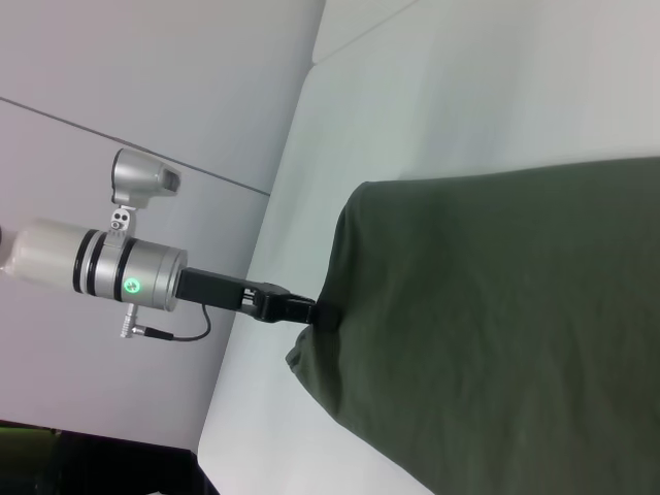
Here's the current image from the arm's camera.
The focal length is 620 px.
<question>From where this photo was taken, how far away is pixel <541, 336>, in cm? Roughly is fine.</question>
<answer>Approximately 38 centimeters</answer>
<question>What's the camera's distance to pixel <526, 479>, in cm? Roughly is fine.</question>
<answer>Approximately 36 centimeters</answer>
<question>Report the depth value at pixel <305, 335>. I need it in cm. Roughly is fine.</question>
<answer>Approximately 64 centimeters</answer>
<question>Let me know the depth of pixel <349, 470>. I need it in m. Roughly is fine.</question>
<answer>Approximately 0.53 meters</answer>
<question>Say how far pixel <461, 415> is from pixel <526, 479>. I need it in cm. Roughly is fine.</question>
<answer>Approximately 7 centimeters</answer>
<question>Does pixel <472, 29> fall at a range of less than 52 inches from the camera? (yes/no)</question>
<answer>Yes</answer>
